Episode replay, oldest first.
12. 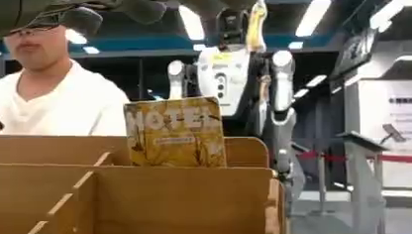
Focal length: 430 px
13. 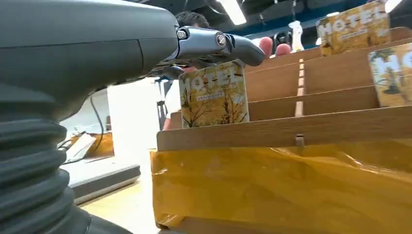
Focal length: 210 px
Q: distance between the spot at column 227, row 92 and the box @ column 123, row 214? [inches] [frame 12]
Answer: 67.6 inches
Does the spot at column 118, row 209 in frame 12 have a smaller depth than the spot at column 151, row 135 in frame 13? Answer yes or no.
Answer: Yes
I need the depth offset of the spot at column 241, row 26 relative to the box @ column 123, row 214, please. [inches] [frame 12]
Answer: 71.5 inches
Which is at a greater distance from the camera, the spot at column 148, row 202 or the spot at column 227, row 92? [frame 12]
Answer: The spot at column 227, row 92
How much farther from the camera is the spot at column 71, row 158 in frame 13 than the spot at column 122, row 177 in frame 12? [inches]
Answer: 13.2 inches
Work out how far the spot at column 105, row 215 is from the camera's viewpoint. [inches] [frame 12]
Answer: 9.6 inches
